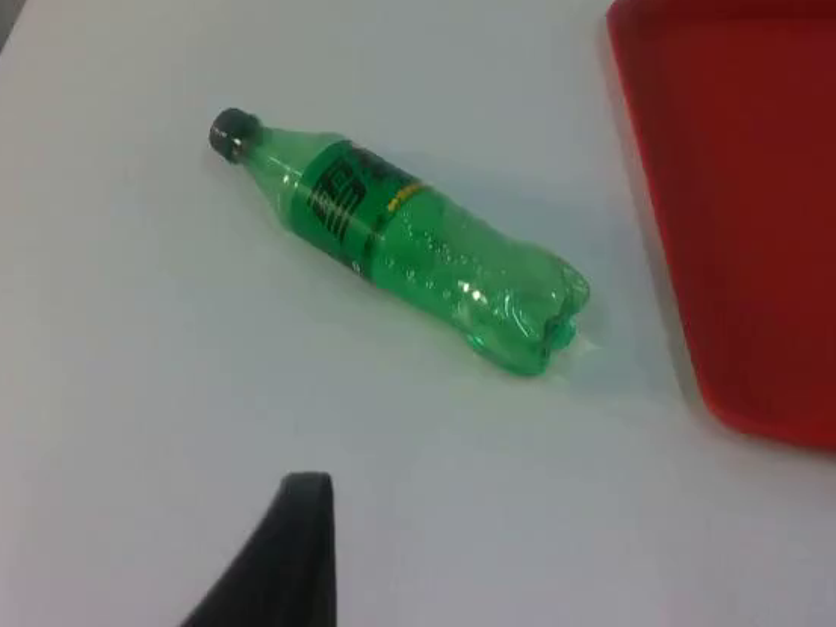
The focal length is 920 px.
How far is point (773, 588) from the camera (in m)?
0.394
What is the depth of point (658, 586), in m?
0.396
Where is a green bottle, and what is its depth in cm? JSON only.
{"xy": [508, 293], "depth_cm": 44.9}
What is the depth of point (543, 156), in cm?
56.8
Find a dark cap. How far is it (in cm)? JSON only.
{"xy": [236, 127], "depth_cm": 54.5}
